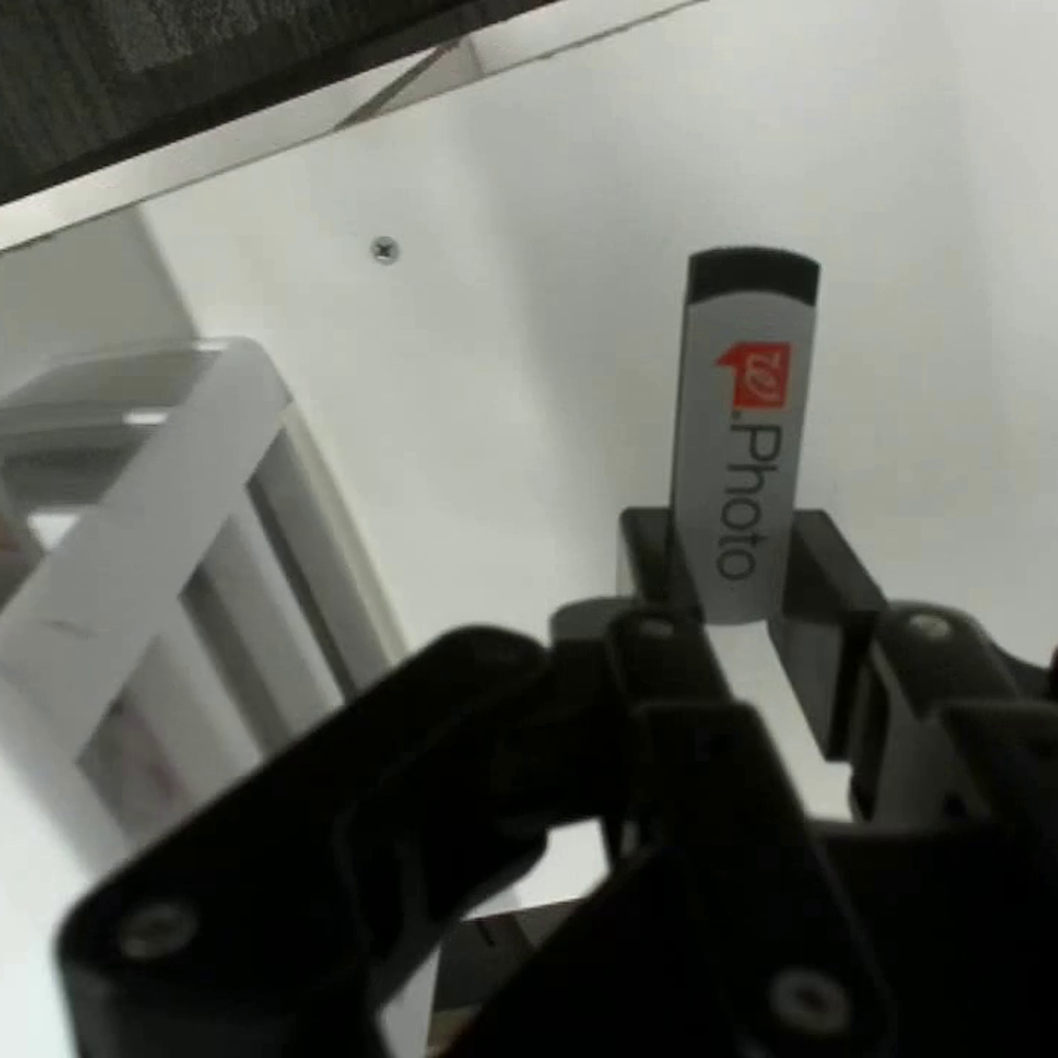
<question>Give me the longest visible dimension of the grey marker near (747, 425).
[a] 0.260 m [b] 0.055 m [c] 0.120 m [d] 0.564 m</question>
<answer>b</answer>
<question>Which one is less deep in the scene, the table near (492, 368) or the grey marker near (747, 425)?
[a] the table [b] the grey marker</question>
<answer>b</answer>
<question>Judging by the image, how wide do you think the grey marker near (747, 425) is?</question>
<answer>0.018 m</answer>
